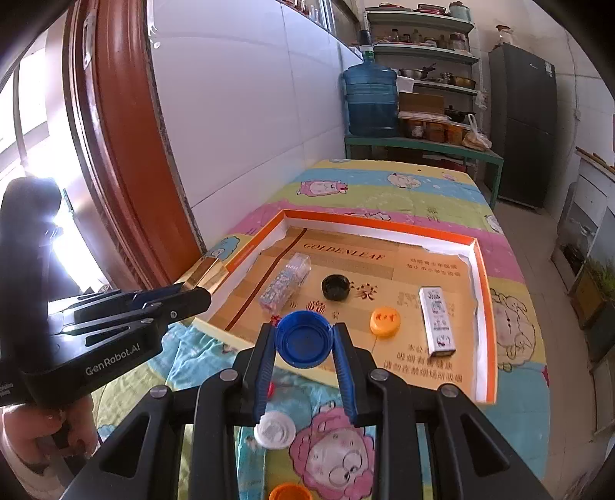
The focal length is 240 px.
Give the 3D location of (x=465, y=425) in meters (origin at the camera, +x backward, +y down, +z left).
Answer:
(-0.050, 0.051, -0.052)

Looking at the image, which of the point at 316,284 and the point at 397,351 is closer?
the point at 397,351

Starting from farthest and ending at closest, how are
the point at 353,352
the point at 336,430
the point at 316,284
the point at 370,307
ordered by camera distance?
the point at 316,284 → the point at 370,307 → the point at 336,430 → the point at 353,352

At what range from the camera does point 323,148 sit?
801 mm

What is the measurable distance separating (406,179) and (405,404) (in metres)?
0.588

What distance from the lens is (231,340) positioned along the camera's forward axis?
0.205m

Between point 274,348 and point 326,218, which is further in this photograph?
point 326,218

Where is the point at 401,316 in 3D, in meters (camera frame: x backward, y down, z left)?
(-0.224, 0.049, -0.099)

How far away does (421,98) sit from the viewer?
2.799ft

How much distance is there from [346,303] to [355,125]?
110.1 cm

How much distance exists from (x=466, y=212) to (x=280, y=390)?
452 millimetres

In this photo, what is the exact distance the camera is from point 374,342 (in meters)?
0.209

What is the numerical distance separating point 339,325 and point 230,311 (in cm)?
18.2

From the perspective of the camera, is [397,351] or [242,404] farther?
[397,351]

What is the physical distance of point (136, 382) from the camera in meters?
0.191

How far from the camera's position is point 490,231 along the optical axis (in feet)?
1.069

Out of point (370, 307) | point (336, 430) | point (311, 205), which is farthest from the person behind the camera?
point (311, 205)

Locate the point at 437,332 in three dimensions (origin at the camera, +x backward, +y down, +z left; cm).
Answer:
(-19.1, 6.0, -12.4)

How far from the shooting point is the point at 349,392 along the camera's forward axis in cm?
7.6

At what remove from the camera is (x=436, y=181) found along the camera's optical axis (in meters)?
0.511

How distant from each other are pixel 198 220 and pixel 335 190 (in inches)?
11.69

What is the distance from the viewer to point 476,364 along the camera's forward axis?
167 mm

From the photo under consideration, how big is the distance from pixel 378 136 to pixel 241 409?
122.0 centimetres
